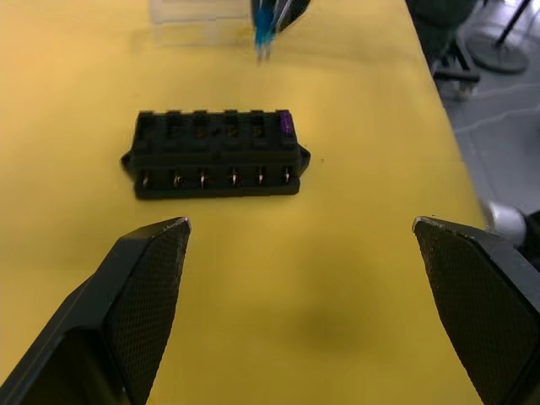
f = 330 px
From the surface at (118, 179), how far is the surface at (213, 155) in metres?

0.062

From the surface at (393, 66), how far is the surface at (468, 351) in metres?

0.261

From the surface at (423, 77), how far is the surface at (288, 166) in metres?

0.178

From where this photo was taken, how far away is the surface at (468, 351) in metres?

0.073

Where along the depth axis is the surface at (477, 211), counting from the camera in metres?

0.186

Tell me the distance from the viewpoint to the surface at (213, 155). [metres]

0.168

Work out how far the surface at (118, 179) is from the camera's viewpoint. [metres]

0.189

